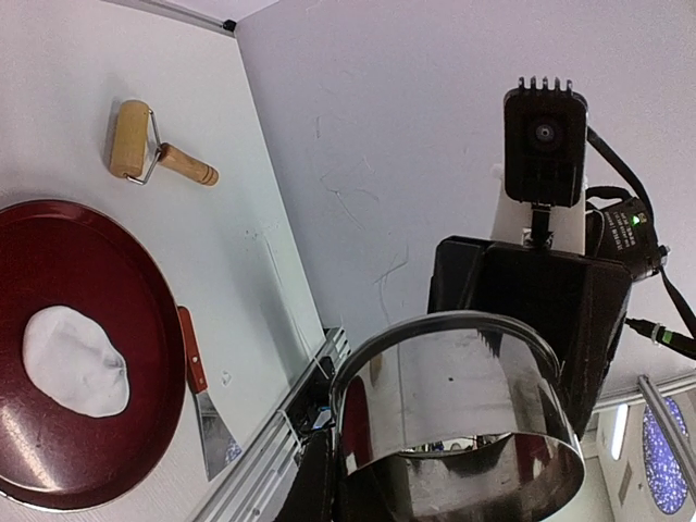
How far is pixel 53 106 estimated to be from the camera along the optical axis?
12.04 inches

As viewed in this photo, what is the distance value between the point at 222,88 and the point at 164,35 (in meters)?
0.161

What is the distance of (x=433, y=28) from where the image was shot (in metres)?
0.603

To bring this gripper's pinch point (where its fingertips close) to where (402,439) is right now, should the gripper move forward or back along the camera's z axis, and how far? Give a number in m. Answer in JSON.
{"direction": "back", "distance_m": 0.023}

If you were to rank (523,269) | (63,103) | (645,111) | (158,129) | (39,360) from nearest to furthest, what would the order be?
1. (523,269)
2. (39,360)
3. (63,103)
4. (158,129)
5. (645,111)

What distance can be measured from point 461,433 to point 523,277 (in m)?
0.111

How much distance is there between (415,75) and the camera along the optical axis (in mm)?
643

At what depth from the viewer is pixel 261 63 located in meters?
0.727

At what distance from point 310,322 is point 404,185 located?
0.344m

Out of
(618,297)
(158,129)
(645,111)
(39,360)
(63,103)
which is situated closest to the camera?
(618,297)

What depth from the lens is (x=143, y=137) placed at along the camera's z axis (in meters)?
0.390

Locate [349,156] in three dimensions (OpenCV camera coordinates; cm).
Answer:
(2.2, -19.8, 72.9)

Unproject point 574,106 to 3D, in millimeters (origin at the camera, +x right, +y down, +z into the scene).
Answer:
(93, -58, 118)

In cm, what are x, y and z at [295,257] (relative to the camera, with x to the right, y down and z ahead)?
(-9.2, 0.6, 77.7)

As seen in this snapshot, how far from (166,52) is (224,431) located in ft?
1.922

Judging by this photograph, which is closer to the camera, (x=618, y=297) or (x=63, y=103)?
(x=618, y=297)

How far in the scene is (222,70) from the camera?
2.066 feet

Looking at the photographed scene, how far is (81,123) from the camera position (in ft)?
1.122

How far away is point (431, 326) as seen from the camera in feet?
0.305

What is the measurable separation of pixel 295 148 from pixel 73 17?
1.670 feet

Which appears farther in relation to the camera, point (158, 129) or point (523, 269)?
point (158, 129)

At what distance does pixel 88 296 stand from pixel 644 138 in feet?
3.014

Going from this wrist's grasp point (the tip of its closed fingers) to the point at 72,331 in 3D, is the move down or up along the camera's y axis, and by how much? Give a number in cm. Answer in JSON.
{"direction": "down", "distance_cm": 2.4}

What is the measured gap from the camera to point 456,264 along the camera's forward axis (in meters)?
0.160

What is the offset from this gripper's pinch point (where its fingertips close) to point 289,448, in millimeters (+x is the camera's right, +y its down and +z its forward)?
(-86, 289, 492)

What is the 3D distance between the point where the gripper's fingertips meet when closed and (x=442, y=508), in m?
0.043

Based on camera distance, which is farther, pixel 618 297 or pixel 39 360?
pixel 39 360
